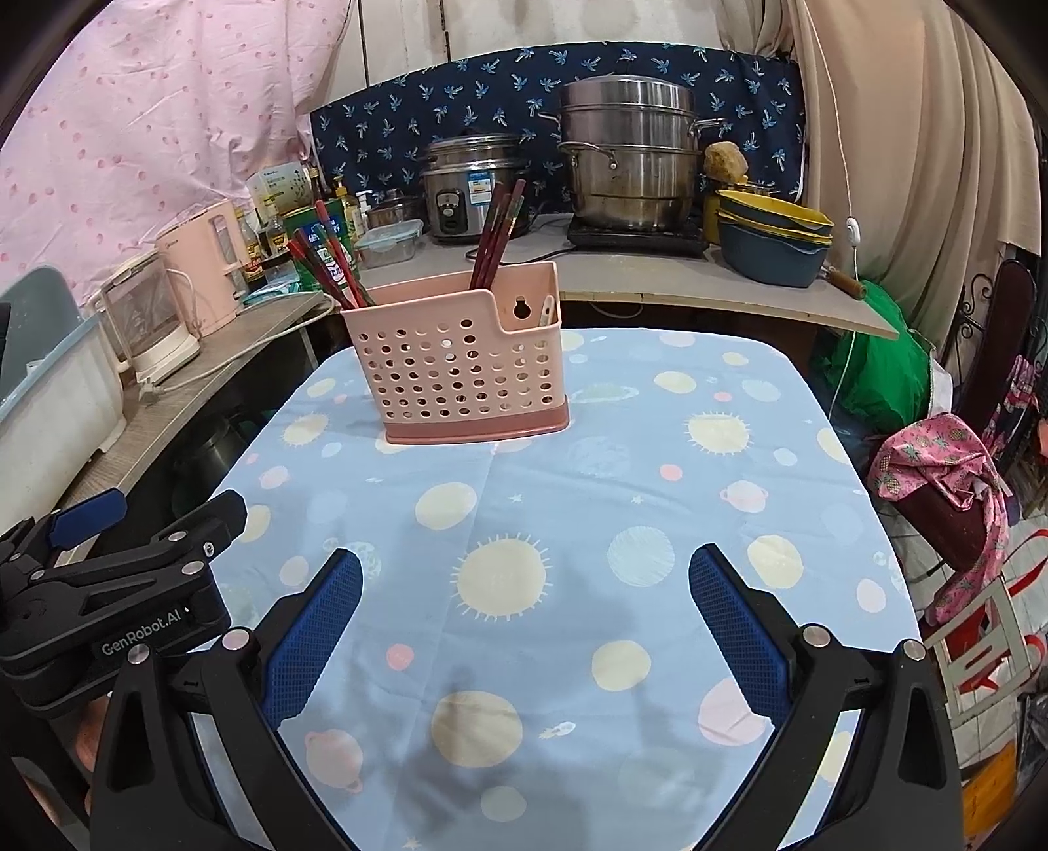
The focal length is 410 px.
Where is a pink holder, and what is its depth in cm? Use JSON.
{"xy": [460, 364], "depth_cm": 33.5}
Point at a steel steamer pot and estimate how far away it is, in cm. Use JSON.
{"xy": [627, 131], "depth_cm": 55.5}
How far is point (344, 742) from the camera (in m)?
0.181
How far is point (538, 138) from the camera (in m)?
0.877
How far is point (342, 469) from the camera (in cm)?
37.5
